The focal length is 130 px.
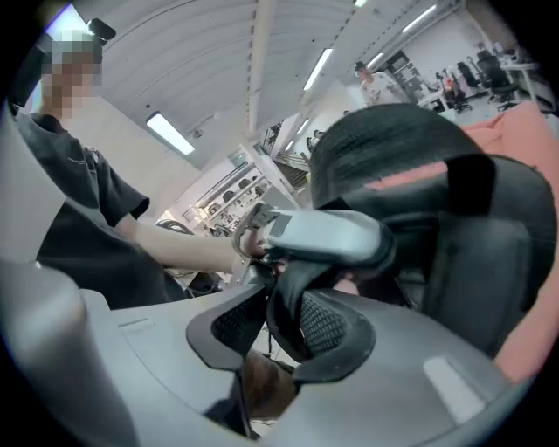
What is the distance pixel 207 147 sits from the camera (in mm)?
2835

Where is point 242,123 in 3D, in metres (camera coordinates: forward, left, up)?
(2.956, 1.041, 2.583)

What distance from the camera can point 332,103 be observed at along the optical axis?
357.6 centimetres

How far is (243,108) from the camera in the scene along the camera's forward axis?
2411mm

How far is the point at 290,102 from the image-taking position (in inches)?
126.65

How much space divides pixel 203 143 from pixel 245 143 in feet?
4.131

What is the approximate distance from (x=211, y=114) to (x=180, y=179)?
1873mm

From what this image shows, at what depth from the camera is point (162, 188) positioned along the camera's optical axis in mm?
2573

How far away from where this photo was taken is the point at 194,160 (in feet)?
9.291

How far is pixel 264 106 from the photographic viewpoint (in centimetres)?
276.2

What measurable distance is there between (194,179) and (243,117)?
222.5cm

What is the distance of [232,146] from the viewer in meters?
3.365

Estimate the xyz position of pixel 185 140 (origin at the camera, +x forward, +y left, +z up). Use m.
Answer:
(1.636, 1.532, 1.274)

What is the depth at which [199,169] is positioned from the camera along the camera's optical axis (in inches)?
129.14

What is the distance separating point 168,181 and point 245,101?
2593 mm

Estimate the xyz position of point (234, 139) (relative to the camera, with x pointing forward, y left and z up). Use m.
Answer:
(3.340, 1.362, 2.360)
